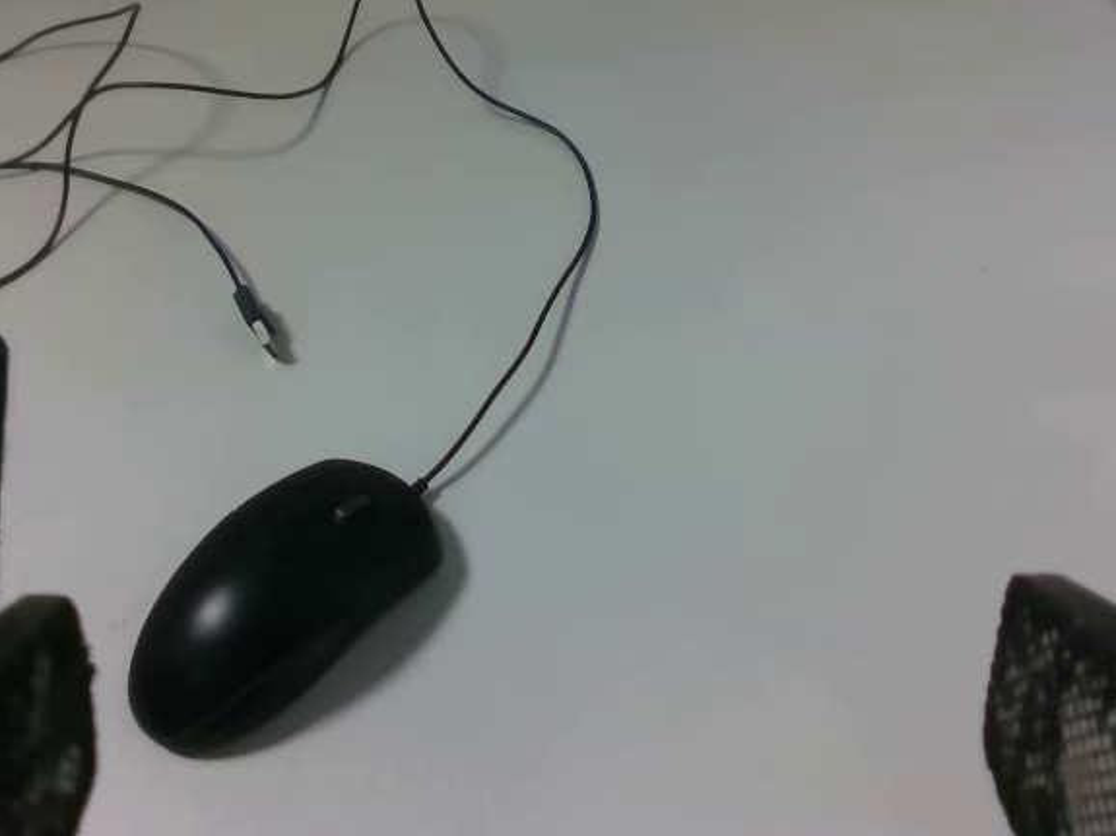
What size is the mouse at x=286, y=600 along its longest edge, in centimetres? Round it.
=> About 11 centimetres
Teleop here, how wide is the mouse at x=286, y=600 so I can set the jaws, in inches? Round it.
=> About 2 inches
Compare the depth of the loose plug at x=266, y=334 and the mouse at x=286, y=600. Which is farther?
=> The loose plug
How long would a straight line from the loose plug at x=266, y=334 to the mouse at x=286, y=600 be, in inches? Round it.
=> About 5 inches
